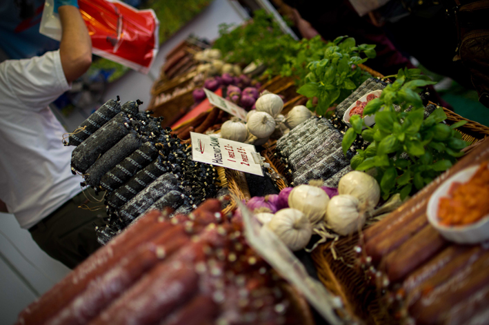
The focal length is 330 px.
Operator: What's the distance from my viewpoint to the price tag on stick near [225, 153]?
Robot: Around 25.2 inches
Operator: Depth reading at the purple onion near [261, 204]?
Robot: Around 21.9 inches
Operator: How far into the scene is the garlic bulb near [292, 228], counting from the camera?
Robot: Around 18.5 inches
